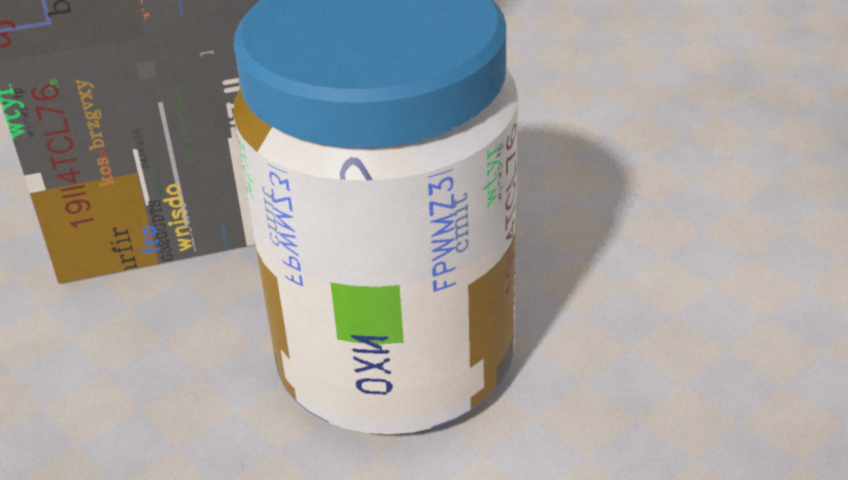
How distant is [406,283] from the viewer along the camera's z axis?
268mm

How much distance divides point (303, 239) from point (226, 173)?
0.313 feet

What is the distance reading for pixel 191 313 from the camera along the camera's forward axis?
348mm

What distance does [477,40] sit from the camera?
254 mm

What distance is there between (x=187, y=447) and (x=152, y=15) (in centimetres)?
11.7

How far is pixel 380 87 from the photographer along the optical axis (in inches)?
9.46

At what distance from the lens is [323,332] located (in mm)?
282

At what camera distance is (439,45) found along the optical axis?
253 mm

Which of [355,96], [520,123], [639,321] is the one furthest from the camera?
[520,123]

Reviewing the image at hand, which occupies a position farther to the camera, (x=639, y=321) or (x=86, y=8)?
(x=639, y=321)

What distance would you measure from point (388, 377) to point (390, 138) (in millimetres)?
69

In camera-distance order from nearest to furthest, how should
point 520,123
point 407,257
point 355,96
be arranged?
point 355,96, point 407,257, point 520,123

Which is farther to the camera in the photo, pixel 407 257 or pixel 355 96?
pixel 407 257

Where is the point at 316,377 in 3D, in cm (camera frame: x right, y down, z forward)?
(-2.7, 3.5, 29.5)

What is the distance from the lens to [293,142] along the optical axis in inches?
10.01

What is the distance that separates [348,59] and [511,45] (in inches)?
8.88

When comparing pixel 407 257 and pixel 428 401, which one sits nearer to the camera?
pixel 407 257

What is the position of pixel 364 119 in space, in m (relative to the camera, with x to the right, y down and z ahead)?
(-0.012, -0.025, 0.242)

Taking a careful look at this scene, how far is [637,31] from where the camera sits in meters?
0.470

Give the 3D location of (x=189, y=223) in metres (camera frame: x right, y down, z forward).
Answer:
(-0.073, -0.005, 0.360)

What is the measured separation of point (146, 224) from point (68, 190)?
0.026 meters

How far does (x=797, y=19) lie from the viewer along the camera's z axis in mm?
473

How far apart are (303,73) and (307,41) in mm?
14
